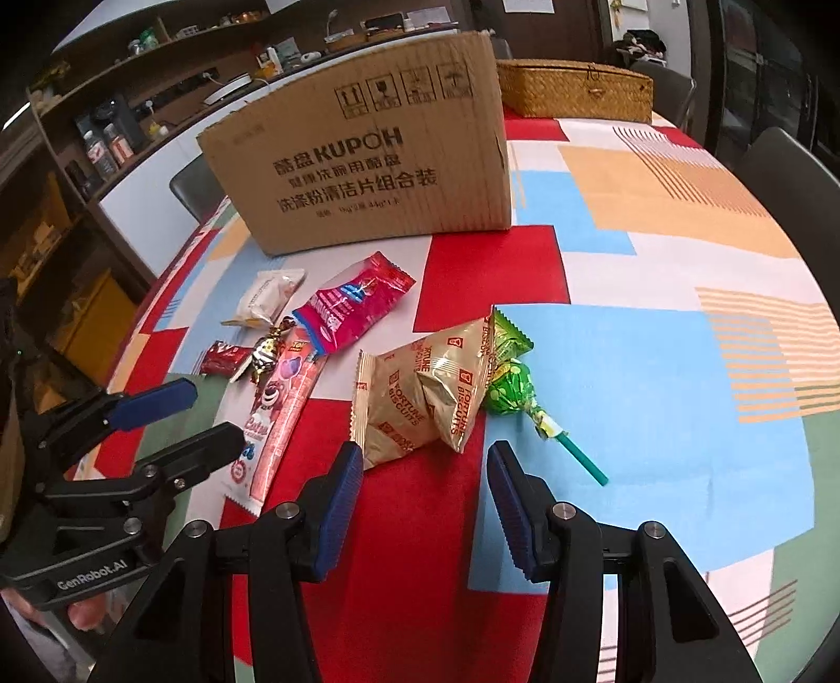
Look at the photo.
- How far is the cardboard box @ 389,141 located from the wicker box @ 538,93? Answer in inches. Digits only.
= 14.5
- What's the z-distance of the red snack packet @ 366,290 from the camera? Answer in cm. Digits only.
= 18.7
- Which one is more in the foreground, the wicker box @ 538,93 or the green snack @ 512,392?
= green snack
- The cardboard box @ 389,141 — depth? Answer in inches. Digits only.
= 6.8
